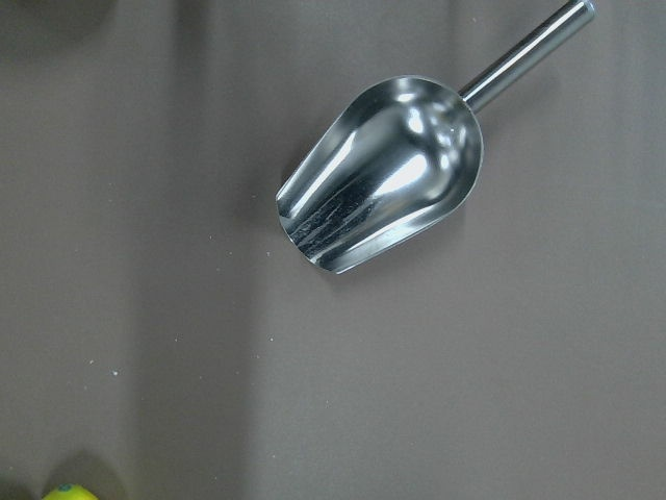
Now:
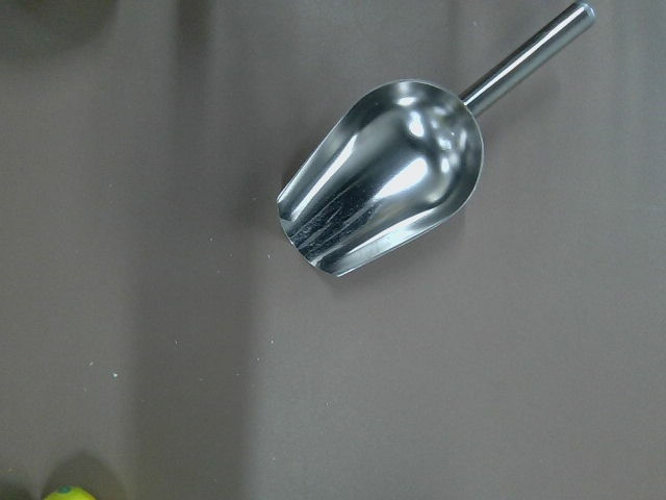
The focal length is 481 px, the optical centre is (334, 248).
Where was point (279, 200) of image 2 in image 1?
[278, 197]
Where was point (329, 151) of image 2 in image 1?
[328, 148]
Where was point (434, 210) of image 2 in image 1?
[434, 207]
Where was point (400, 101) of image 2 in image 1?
[399, 97]
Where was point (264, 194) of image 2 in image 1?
[264, 191]
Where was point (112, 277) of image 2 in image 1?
[112, 275]
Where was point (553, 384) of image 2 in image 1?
[554, 382]
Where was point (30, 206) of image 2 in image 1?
[30, 205]
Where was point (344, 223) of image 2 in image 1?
[344, 220]
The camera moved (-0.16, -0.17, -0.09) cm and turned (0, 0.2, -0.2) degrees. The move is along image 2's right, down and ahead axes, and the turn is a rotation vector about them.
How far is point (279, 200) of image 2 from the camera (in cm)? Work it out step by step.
Same point in image 1: (278, 197)
Lens distortion: small
With the camera's turn undone = (278, 197) rotated by (0, -0.2, 0.2) degrees = (276, 197)
Disparity in x = 276 - 279 = -3 px, too small to triangulate
Estimated depth ≈ 33.6 cm
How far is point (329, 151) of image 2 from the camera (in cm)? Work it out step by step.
Same point in image 1: (328, 148)
Lens distortion: small
With the camera's turn undone = (328, 148) rotated by (0, -0.2, 0.2) degrees = (327, 148)
Disparity in y = 148 - 151 = -3 px, too small to triangulate
Estimated depth ≈ 32.3 cm
